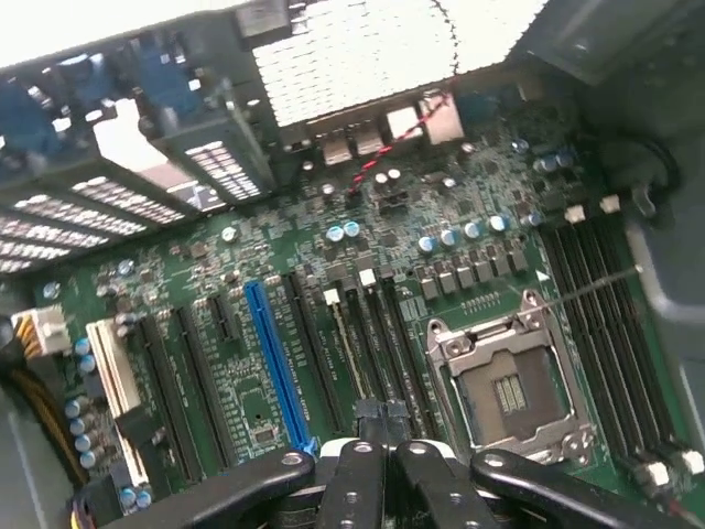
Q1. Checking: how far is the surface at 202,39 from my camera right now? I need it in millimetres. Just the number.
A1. 116

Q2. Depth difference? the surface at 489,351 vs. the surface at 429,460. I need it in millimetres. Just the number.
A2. 129

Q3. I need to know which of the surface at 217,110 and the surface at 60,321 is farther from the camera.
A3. surface at 60,321

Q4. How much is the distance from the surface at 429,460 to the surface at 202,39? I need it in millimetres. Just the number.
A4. 124

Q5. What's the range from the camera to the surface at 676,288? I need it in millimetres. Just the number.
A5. 227

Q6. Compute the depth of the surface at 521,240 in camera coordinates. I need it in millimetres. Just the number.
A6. 242

